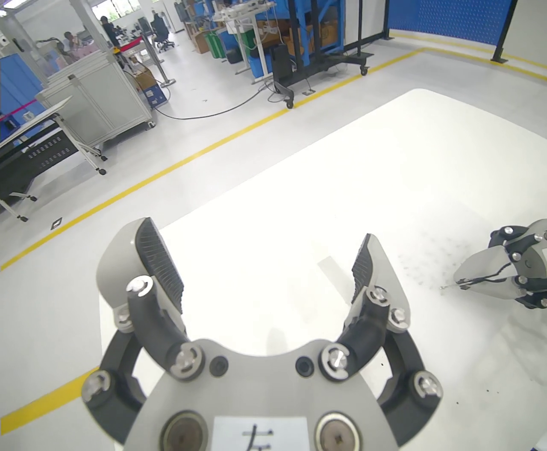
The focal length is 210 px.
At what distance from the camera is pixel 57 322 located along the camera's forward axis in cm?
124.3

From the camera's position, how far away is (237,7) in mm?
2180

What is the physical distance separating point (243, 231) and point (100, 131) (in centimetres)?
319.0

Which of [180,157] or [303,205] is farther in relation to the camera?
[180,157]

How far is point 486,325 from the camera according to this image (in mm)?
244

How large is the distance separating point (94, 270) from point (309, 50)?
321.0 cm

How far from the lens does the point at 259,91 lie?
8.220 ft

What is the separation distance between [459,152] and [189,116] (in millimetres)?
2845

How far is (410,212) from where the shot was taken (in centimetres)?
35.5

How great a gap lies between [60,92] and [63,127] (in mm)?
529

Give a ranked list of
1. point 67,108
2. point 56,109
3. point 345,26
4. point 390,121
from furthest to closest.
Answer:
point 345,26 → point 67,108 → point 56,109 → point 390,121

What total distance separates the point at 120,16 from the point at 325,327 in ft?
26.420

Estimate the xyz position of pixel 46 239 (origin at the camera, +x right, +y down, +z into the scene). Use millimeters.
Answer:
(-2038, 128, 1764)

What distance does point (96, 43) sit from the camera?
2002 mm

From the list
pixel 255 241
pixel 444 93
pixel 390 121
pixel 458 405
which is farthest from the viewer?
pixel 444 93

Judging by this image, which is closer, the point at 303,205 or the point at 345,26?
the point at 303,205

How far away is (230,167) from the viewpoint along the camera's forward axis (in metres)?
1.698

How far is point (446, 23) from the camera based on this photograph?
1991mm

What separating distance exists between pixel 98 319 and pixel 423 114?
181.4cm

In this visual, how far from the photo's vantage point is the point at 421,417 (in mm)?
56

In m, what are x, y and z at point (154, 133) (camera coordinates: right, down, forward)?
(-1.405, -1.159, 2.516)

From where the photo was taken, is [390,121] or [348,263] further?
[390,121]

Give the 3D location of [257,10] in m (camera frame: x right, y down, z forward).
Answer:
(-0.105, -2.445, 2.168)
